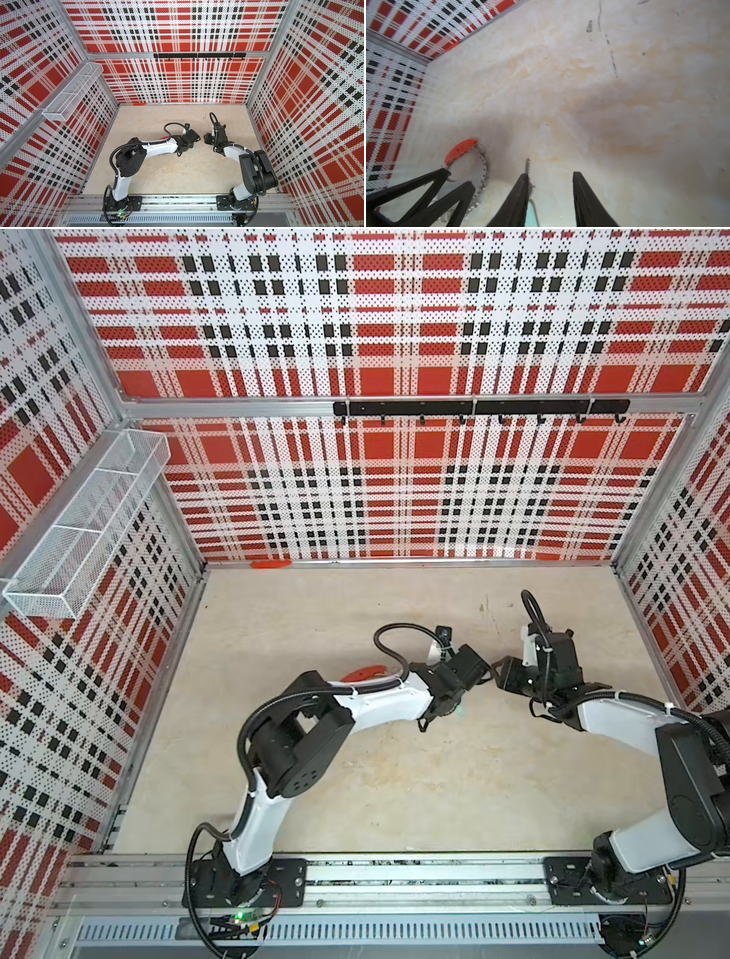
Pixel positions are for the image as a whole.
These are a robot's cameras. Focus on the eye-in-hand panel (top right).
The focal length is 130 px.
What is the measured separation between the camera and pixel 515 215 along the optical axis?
2.48 inches

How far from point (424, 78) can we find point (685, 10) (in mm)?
832

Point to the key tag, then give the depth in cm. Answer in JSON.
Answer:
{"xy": [531, 215], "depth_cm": 17.7}

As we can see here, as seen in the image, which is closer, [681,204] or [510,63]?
[681,204]

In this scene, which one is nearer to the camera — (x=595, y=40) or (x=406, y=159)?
(x=595, y=40)

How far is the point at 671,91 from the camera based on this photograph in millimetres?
138

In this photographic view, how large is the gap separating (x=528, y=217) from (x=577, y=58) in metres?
0.233

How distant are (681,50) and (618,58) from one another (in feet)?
0.209

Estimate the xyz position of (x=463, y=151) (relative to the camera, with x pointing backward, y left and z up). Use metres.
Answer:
(-0.282, 0.191, -0.084)

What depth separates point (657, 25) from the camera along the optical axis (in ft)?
0.529

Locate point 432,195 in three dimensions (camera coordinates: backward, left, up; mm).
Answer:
(-163, 150, -101)

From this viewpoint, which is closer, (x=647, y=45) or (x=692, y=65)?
(x=692, y=65)

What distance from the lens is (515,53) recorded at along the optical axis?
291mm

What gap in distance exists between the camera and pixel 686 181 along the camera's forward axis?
11.7 centimetres

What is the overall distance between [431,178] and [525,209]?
154mm

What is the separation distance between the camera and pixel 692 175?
0.381 ft

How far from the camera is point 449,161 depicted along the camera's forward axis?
0.988 feet

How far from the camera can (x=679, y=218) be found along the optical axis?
11.3cm
